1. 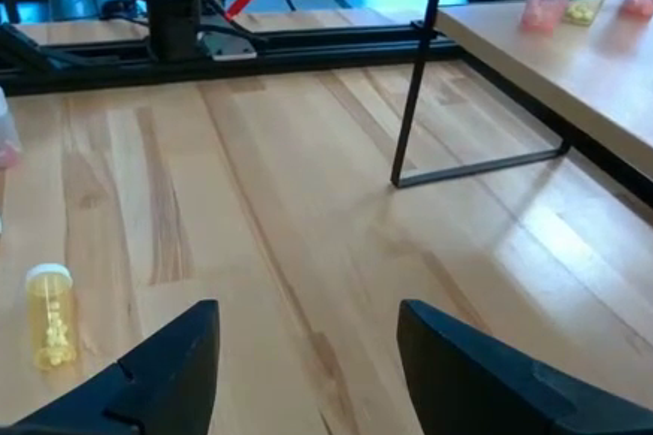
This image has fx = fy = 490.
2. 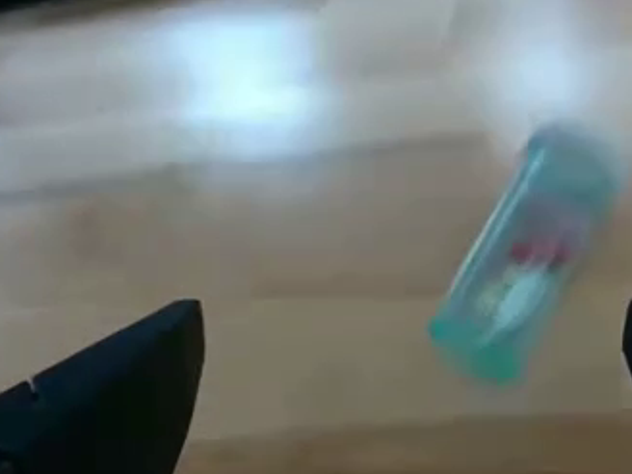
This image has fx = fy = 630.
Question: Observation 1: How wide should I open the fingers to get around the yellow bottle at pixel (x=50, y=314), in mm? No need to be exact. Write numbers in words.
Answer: twenty-six millimetres

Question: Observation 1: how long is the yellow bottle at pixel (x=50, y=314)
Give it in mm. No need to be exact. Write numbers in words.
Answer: sixty-three millimetres

